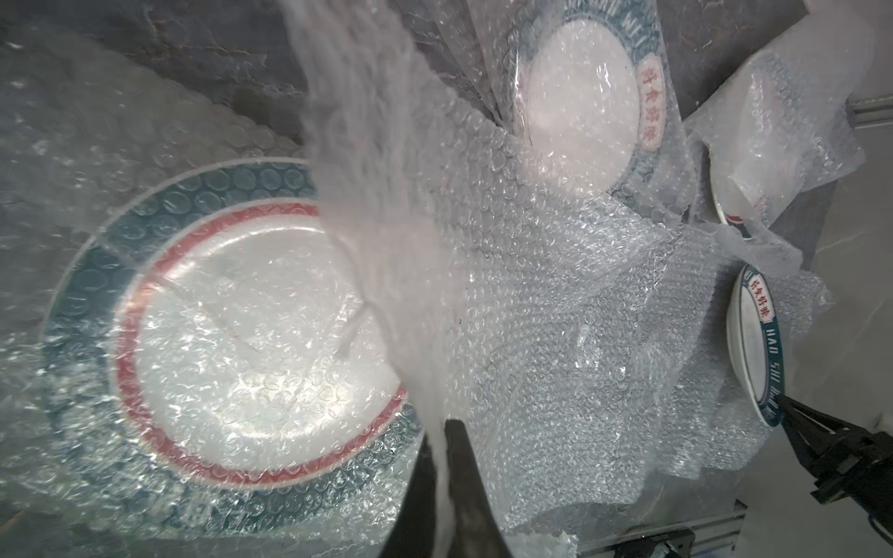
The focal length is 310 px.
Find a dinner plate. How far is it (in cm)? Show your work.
Location: (215, 419)
Edge pixels: (135, 202), (278, 526)
Apparent size = √((278 - 135)² + (526 - 202)²) = 354 px
True size ≈ 19.7 cm
Distance = focal length · true size / apparent size = 310 · 19.7 / 354 = 17.3 cm
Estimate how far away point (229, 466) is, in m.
0.185
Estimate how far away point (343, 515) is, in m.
0.221
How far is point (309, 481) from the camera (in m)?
0.208
